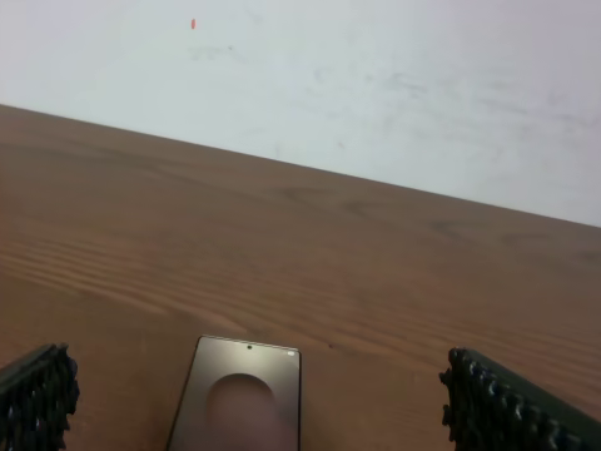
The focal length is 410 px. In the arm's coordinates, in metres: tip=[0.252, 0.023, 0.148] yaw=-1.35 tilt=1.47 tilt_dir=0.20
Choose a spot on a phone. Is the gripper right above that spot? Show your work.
Phone: pixel (237, 415)
Going straight down, the gripper lands: below the picture
Gap right in the picture ≈ 0.006 m
Gap up in the picture ≈ 0.093 m
Picture right, in the arm's axes = (cos(yaw), sin(yaw)) = (cos(-1.35), sin(-1.35)) = (0.219, -0.976)
Picture up, in the arm's axes = (-sin(yaw), cos(yaw)) = (0.976, 0.219)
Move = gap right · picture right + gap up · picture up = 0.006 · (0.219, -0.976) + 0.093 · (0.976, 0.219) = (0.092, 0.015) m
Target = tip + move = (0.252, 0.023) + (0.092, 0.015) = (0.344, 0.038) m
Distance to move = √(0.092² + 0.015²) = 0.093 m
Lined up (within 0.02 m)? 0.093 ≥ 0.02, so no
